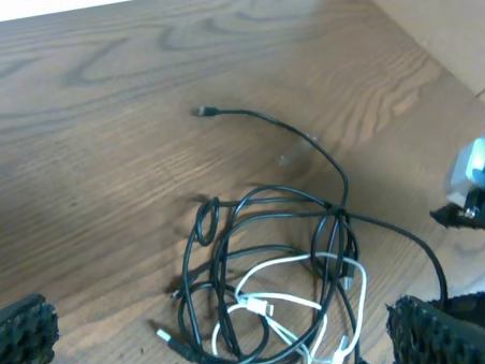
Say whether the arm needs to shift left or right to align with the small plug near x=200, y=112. left
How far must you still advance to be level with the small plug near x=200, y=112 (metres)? 0.349 metres
